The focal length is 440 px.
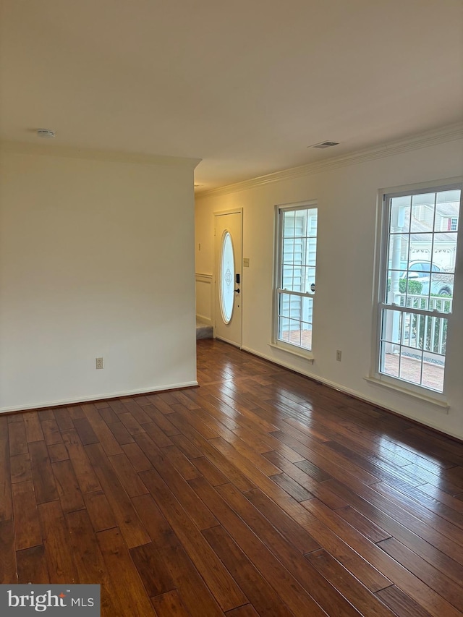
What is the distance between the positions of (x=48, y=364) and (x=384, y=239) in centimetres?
334

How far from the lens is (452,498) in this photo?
2.65 meters

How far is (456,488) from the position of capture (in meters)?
2.76

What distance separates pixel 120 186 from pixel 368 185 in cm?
236

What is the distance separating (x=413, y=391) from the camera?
12.6 ft

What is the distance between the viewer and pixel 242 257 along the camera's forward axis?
636 centimetres

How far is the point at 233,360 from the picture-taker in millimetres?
5902

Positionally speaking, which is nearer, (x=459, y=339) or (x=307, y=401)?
(x=459, y=339)

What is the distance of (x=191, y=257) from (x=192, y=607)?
3293 millimetres

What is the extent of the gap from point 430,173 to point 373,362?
1.77 m

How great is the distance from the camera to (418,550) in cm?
219

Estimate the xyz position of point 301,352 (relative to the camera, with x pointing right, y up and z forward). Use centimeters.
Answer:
(84, -53, 527)

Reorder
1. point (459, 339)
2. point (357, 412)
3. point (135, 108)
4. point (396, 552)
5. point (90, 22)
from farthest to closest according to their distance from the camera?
point (357, 412) > point (459, 339) > point (135, 108) > point (396, 552) > point (90, 22)

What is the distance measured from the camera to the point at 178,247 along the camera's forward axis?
452 cm

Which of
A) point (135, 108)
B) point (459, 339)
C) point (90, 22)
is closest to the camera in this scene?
point (90, 22)

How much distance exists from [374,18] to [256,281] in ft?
14.4

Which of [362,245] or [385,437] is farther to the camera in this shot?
[362,245]

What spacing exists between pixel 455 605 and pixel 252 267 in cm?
469

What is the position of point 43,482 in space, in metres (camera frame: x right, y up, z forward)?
(-1.21, -1.12, 2.81)

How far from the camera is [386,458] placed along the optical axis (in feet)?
10.4

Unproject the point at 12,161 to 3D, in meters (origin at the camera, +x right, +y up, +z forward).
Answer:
(-1.89, 1.27, 3.78)

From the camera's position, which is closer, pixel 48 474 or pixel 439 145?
pixel 48 474

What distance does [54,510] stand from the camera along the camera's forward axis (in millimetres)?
2514
